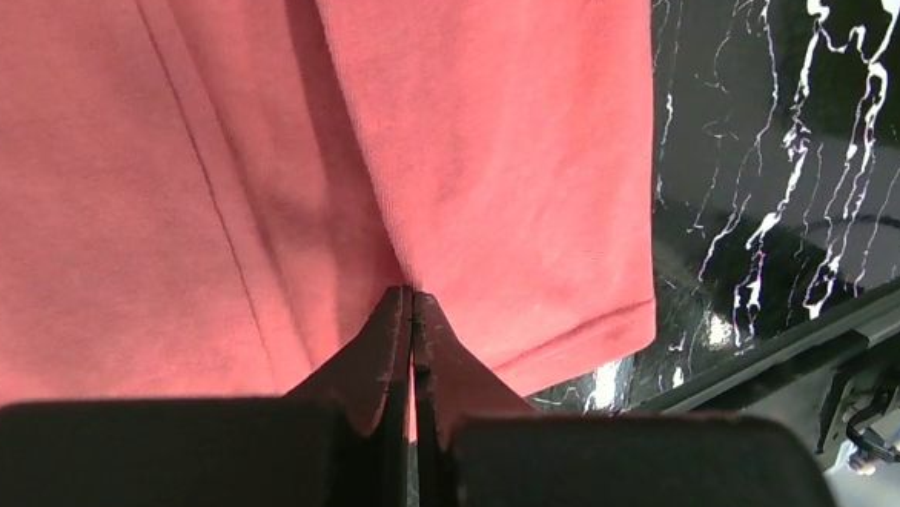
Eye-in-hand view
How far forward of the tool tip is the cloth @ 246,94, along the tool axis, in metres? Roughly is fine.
0.04
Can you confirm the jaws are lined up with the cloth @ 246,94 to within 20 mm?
No
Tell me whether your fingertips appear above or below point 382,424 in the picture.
Above
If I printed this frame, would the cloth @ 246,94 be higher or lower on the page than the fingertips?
Higher
